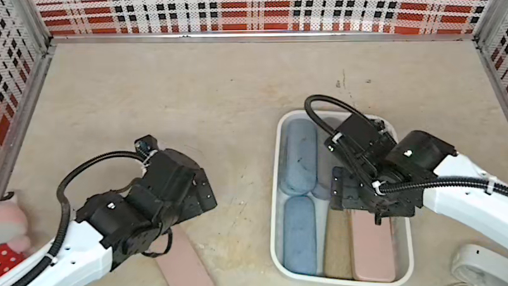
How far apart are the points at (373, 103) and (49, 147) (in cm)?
75.5
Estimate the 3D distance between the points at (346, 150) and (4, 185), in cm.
75.0
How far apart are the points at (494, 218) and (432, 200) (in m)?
0.07
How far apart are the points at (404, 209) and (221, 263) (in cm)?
36.1
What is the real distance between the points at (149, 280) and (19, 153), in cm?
42.6
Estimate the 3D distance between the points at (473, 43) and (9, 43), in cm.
118.7
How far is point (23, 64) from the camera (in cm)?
119.4
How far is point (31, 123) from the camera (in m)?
1.08
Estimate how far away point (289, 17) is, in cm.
126.9
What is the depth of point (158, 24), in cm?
127.8
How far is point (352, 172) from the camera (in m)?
0.64
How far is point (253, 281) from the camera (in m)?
0.85
